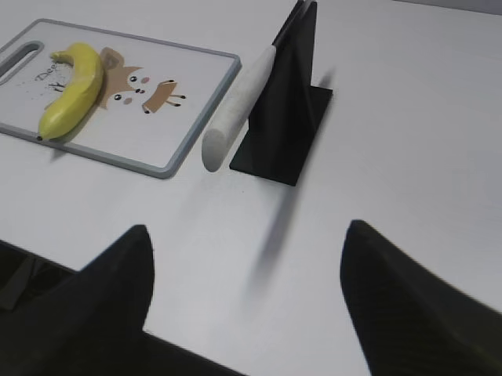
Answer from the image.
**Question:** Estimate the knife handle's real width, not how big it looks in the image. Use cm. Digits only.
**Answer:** 2.2

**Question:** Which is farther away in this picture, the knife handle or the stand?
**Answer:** stand

